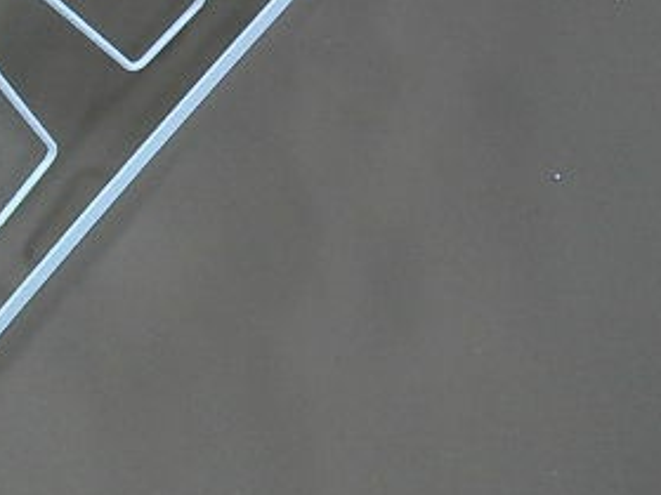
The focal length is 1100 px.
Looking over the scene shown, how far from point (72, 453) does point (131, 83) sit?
5.62 inches

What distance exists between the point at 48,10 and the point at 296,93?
0.103 m

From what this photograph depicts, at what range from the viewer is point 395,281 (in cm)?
41.0

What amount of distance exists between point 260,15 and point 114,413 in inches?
6.37

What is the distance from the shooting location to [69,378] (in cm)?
41.2

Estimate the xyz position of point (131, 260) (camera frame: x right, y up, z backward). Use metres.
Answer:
(-0.075, -0.005, -0.417)

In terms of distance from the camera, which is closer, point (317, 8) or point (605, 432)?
point (605, 432)

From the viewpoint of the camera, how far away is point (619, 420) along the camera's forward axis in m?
0.398

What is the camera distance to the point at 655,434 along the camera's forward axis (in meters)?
0.396

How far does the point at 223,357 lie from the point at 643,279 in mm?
159

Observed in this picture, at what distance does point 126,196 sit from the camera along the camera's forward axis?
16.58 inches

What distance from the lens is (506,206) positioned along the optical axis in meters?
0.412

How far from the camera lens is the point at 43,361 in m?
0.414

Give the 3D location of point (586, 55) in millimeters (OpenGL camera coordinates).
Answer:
(98, 73, -419)

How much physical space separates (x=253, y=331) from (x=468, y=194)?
0.096 metres

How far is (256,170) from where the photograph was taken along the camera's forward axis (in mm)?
420

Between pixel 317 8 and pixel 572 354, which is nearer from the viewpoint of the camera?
pixel 572 354

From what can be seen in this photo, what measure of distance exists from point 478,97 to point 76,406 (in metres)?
0.191

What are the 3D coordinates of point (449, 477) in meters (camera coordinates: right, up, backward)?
(0.043, -0.084, -0.398)

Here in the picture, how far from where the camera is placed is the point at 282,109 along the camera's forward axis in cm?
42.3
